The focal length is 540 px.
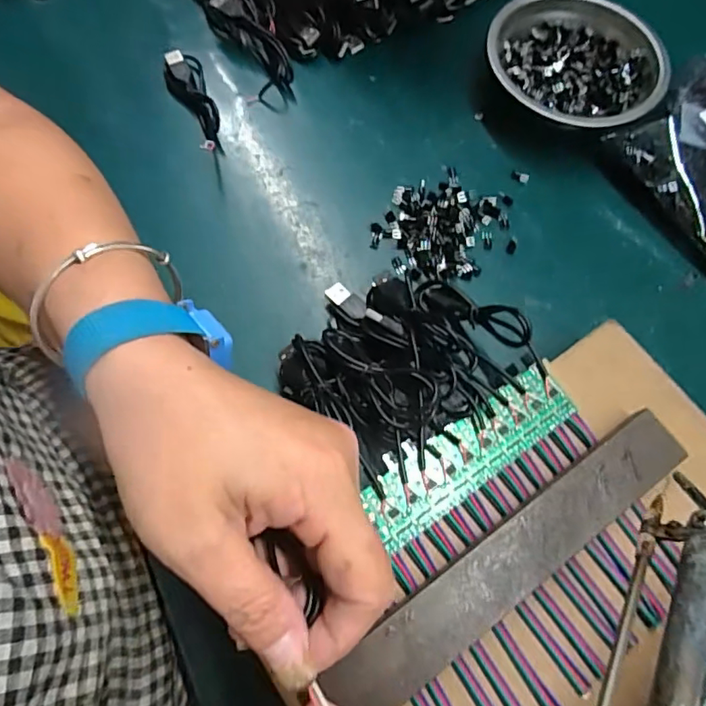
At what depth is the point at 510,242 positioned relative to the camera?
366mm

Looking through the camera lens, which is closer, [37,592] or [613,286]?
[37,592]

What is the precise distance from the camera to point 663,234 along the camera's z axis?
1.236 ft

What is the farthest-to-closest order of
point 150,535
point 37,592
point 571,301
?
1. point 571,301
2. point 37,592
3. point 150,535

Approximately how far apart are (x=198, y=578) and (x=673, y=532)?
16.5 centimetres

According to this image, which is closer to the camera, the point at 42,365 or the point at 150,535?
the point at 150,535

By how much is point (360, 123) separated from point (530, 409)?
9.80 inches

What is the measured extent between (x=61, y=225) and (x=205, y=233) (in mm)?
126

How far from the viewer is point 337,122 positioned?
400 mm

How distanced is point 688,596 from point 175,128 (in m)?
0.398

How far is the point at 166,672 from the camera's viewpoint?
0.983 ft

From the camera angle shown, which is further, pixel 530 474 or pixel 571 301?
pixel 571 301

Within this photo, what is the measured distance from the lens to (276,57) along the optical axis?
0.400 meters

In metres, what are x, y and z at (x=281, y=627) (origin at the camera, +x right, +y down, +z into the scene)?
(-0.023, 0.087, 0.173)

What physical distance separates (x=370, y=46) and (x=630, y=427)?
34.9 cm

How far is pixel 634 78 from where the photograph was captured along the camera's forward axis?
39.8cm

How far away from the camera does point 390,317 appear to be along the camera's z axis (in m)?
0.311

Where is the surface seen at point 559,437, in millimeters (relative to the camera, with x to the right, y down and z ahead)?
(110, 45, 286)

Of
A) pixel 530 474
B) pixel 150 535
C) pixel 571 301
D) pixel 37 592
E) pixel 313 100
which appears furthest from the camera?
pixel 313 100

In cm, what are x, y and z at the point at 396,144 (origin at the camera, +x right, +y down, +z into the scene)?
(3.2, -15.7, 39.8)

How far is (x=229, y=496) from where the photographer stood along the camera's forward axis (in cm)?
16.6

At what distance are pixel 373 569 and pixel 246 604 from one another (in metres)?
0.040

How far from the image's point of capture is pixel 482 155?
400 mm
